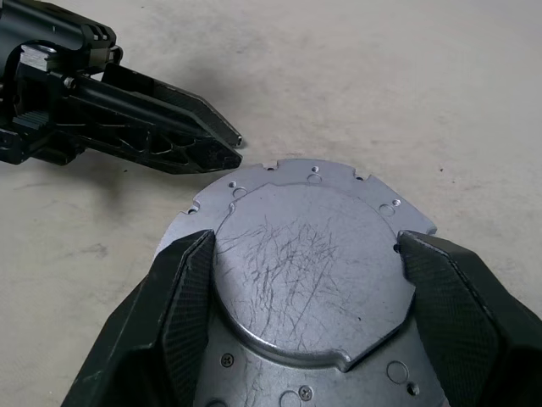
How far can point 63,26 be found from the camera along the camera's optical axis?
107 millimetres

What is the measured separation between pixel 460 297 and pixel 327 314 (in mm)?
31

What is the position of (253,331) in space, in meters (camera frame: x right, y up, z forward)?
(-0.003, -0.031, 0.082)

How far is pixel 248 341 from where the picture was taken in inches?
3.29

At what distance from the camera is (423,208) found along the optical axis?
14.2 cm

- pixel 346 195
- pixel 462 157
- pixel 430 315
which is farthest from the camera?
pixel 462 157

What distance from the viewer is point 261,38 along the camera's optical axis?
8.76 inches

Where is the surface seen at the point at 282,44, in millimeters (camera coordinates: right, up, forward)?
(10, 107, 218)

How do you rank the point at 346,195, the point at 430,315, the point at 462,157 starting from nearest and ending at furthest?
the point at 430,315
the point at 346,195
the point at 462,157

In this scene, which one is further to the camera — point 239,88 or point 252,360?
point 239,88

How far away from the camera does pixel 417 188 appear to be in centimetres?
14.8

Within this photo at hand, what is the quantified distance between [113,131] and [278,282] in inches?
3.14

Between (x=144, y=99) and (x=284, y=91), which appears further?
(x=284, y=91)

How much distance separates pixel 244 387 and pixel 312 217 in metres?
0.052

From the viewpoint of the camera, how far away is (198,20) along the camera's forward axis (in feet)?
0.780

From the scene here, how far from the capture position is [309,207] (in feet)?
0.357

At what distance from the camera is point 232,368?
8.2 cm

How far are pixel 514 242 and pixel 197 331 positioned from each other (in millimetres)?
126

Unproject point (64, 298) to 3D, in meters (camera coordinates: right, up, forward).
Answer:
(-0.068, -0.031, 0.111)

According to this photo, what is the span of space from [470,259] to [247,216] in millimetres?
62

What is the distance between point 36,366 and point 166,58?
182 millimetres

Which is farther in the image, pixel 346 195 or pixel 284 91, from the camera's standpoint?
pixel 284 91

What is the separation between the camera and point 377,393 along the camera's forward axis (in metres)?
0.077
